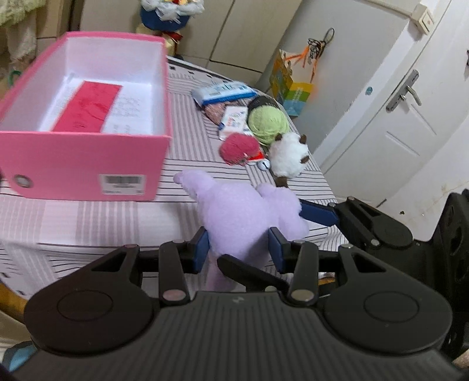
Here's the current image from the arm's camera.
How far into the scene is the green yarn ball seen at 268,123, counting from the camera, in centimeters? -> About 40.0 centimeters.
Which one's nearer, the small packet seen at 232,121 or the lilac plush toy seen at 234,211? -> The lilac plush toy.
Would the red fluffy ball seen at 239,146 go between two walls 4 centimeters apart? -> No.
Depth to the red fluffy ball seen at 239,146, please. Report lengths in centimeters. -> About 34.9 centimeters.
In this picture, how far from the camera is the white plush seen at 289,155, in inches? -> About 14.3 inches.
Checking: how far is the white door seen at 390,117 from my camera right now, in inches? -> About 29.0 inches.
